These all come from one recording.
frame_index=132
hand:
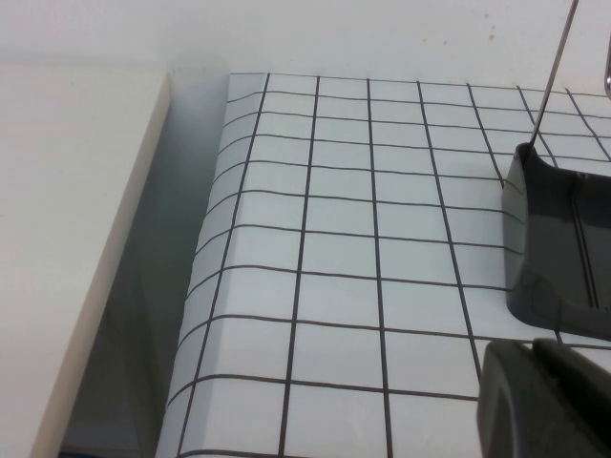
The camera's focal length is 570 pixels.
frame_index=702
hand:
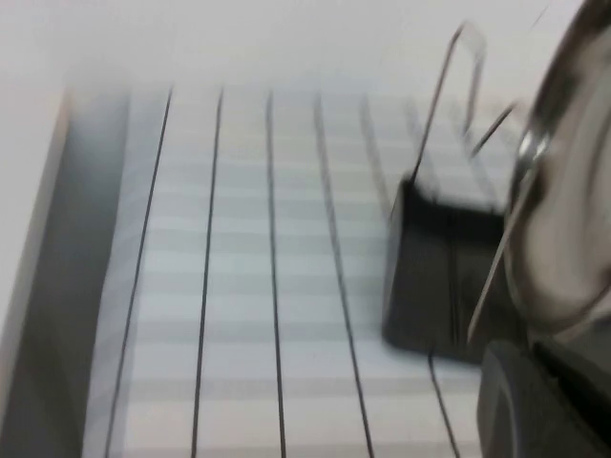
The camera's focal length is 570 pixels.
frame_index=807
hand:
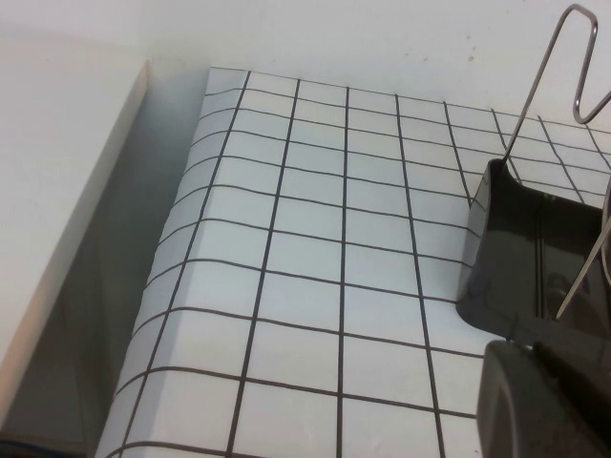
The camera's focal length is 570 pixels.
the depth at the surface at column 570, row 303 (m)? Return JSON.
{"value_m": 0.394}
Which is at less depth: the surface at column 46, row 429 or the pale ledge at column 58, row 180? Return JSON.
{"value": "pale ledge at column 58, row 180"}
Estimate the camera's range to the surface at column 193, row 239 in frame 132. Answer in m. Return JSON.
{"value_m": 0.797}
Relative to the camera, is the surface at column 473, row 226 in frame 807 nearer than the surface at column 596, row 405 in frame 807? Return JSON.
{"value": false}
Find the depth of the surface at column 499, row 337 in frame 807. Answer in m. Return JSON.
{"value_m": 0.361}
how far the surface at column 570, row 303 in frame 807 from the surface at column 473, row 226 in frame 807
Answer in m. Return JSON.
{"value_m": 0.086}
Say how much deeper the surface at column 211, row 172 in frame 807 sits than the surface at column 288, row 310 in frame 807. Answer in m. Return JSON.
{"value_m": 0.117}
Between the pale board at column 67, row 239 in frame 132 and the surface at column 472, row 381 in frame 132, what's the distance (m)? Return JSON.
{"value_m": 0.288}
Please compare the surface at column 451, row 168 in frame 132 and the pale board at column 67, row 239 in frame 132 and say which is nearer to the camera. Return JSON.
{"value": "pale board at column 67, row 239 in frame 132"}
